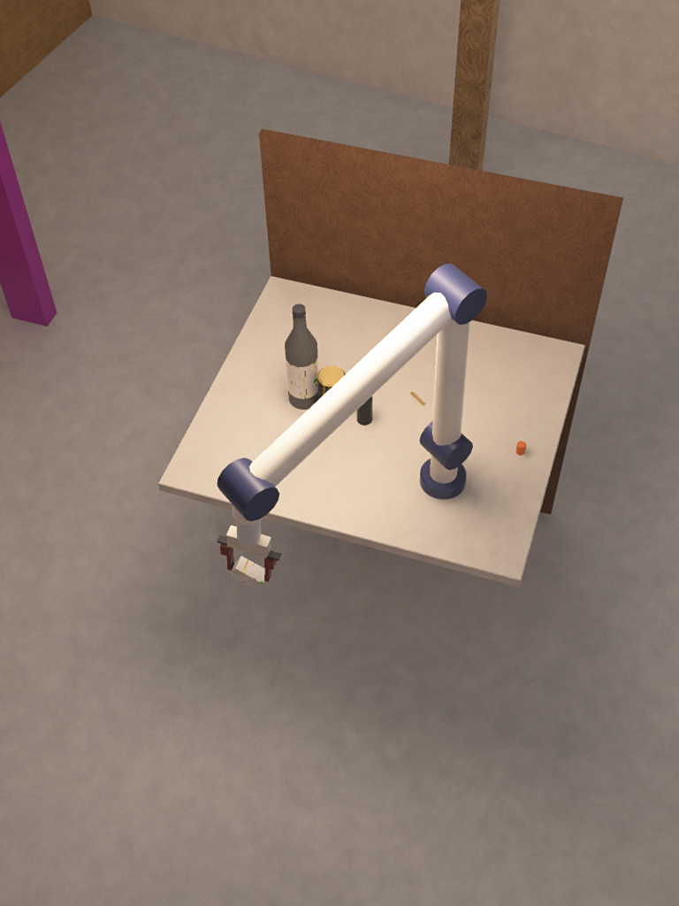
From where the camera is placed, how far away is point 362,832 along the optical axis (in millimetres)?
2825

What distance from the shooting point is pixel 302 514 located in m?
2.499

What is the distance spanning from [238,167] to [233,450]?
7.327 ft

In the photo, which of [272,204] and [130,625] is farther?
[130,625]

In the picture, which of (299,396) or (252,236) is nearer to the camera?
(299,396)

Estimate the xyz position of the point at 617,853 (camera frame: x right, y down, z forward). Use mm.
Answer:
(695, 1000, 2782)

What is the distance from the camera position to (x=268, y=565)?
218.9 cm

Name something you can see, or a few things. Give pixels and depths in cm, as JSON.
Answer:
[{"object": "bottle", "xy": [301, 362], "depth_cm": 256.2}]

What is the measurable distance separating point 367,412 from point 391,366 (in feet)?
1.920

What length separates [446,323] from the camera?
6.788ft

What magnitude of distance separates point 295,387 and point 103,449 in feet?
3.905

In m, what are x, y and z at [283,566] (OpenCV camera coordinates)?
(-0.168, 0.339, 3.325)

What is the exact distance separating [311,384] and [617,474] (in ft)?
4.322

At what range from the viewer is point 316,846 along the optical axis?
2805 millimetres

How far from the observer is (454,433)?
2.368 metres

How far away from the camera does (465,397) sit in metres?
2.708

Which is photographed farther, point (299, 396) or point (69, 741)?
point (69, 741)

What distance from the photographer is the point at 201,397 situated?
12.302 ft
